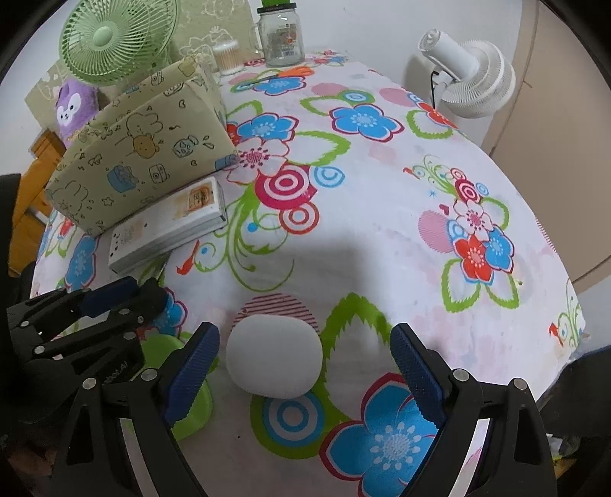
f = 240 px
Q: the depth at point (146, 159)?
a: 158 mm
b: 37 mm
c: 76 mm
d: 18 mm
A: a: 158 mm
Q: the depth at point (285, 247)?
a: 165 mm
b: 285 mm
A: a: 165 mm
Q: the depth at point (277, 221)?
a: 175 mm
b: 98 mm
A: a: 175 mm
